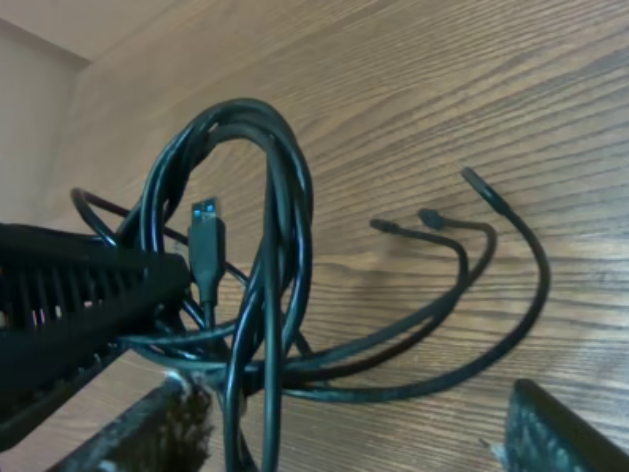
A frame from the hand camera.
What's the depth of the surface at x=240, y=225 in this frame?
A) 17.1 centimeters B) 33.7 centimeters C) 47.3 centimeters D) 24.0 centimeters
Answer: C
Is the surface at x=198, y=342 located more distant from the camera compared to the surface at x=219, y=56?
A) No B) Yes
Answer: A
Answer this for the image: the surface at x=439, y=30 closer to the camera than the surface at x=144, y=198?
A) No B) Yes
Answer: A
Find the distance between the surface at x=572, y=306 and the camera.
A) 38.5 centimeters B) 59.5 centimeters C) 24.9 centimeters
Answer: C
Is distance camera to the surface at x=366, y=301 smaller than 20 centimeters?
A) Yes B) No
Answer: B
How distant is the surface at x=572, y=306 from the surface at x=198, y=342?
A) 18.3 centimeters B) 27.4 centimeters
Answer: A
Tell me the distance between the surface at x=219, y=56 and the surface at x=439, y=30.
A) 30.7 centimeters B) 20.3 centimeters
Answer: A
